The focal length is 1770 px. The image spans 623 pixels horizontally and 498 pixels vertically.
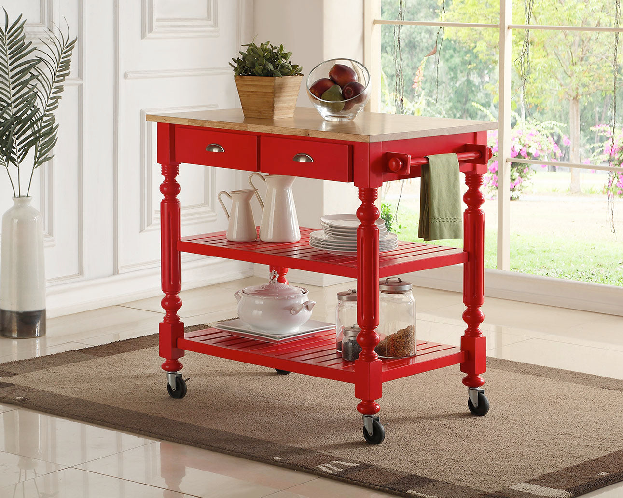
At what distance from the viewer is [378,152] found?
503 cm

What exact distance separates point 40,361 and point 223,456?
1.80m

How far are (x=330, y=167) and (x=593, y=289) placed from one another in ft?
11.0

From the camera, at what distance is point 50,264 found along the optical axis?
800 cm

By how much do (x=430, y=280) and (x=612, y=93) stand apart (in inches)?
60.7

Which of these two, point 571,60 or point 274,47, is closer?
point 274,47

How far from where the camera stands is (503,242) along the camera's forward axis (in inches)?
343

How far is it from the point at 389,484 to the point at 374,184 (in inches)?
35.1

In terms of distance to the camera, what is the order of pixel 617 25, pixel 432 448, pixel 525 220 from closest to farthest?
pixel 432 448 < pixel 617 25 < pixel 525 220

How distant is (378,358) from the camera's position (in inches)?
208

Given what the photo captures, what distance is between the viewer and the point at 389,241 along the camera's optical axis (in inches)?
222

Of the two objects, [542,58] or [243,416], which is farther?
[542,58]

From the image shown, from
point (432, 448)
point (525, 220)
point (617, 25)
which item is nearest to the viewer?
point (432, 448)

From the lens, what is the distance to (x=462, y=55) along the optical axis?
9.05 m

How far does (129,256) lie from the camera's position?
8.57 metres

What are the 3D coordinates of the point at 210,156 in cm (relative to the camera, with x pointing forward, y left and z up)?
(571, 33, 30)

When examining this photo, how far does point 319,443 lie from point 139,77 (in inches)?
144

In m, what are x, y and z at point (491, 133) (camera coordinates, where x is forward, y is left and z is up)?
(9.13, -0.93, 0.60)

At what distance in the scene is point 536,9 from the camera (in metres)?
8.52

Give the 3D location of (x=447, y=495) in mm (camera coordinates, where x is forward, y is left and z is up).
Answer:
(4500, -345, -627)

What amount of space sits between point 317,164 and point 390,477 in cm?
100

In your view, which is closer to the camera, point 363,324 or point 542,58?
point 363,324

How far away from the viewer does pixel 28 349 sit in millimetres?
7056
